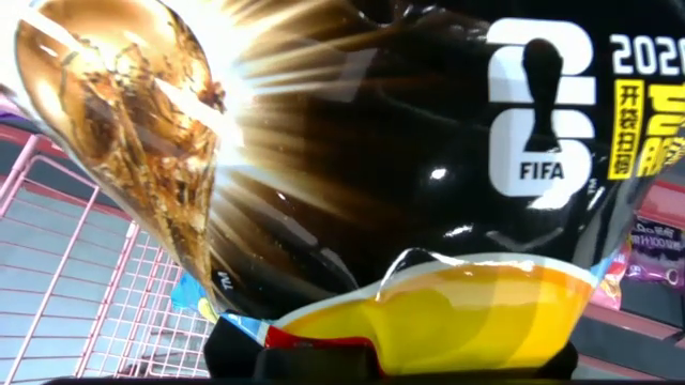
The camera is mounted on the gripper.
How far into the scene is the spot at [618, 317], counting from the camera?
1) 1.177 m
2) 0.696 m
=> 2)
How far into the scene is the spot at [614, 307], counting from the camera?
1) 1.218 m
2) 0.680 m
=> 2)
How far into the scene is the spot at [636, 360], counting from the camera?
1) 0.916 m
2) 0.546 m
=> 1)
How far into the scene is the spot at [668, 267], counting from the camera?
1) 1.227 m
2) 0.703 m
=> 2)
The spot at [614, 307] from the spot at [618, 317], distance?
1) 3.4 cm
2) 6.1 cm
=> 1)
